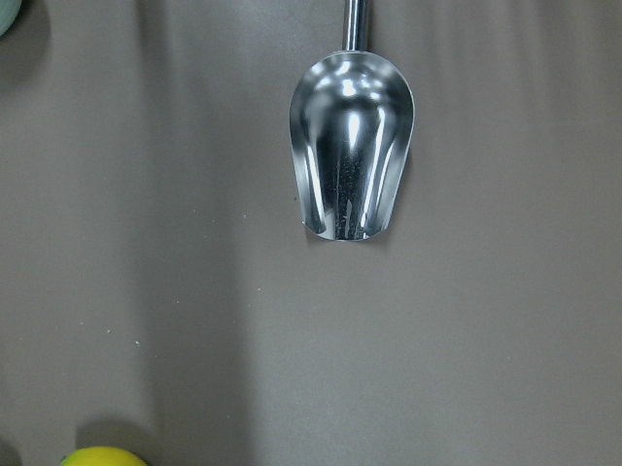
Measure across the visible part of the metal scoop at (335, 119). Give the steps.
Physical span ≈ 9.4 cm
Opposite edges: (290, 119), (413, 119)
Span in the image = 413 − 290 = 123 px
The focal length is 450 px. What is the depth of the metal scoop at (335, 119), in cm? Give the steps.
Distance from the camera = focal length × physical span ÷ span in the image = 450 × 9.4 ÷ 123 = 34.4 cm
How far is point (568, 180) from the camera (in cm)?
37.4
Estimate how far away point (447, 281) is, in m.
0.376
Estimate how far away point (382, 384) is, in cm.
37.7
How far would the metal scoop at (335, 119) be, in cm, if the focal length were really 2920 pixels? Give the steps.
Distance from the camera = focal length × physical span ÷ span in the image = 2920 × 9.4 ÷ 123 = 223.2 cm
